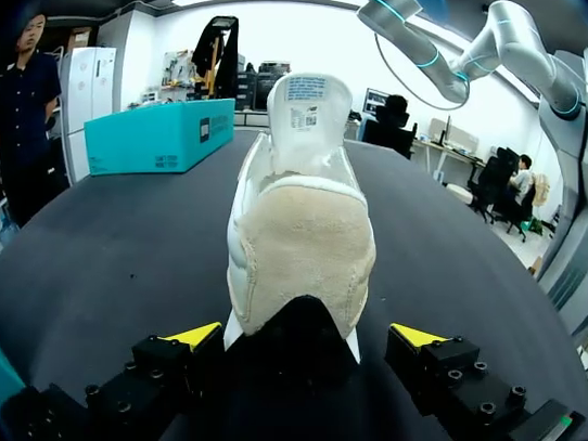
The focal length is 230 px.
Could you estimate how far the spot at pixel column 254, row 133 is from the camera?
83.5 centimeters
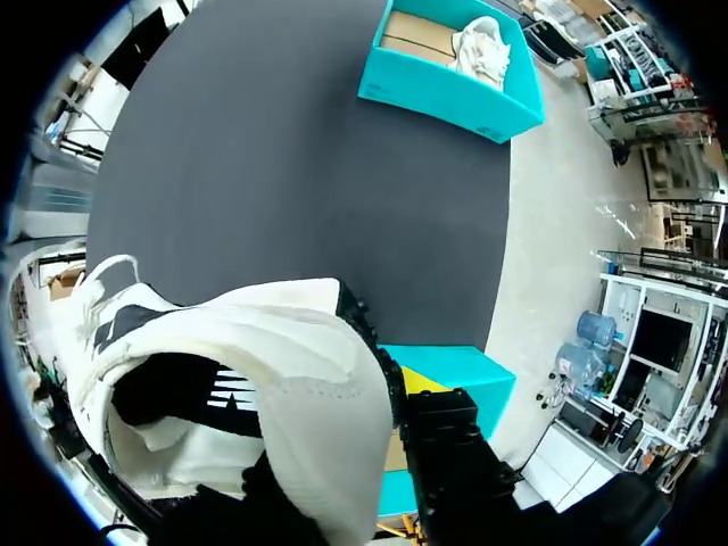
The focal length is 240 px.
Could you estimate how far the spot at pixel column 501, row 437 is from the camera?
163.0 centimeters
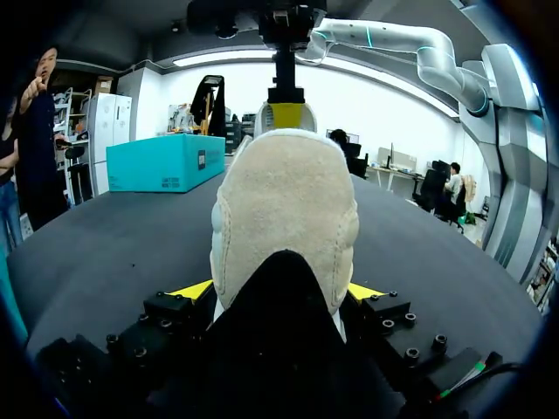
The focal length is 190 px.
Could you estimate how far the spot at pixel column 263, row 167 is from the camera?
7.2 centimeters
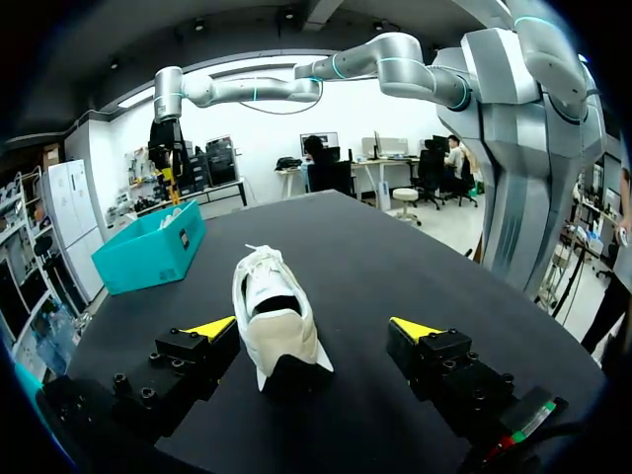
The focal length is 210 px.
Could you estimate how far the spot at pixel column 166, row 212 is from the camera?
68.2 centimeters
